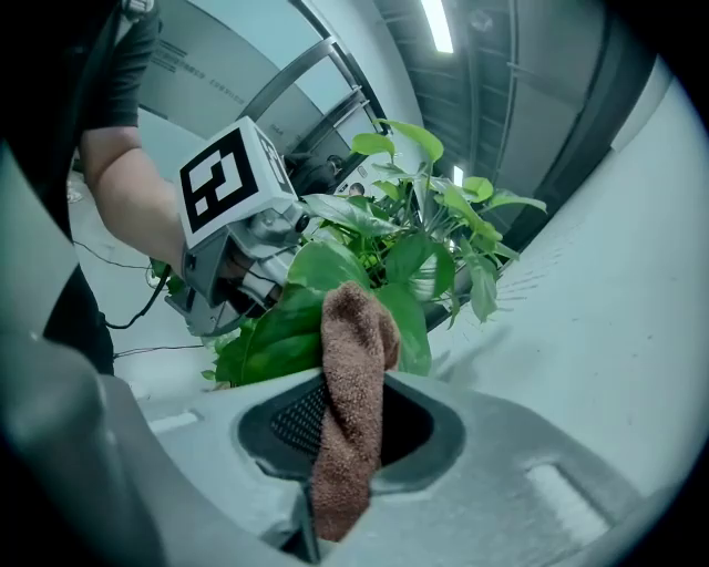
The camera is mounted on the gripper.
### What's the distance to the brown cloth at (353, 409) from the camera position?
Looking through the camera, the brown cloth at (353, 409) is about 0.076 m away.

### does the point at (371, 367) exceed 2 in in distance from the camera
yes

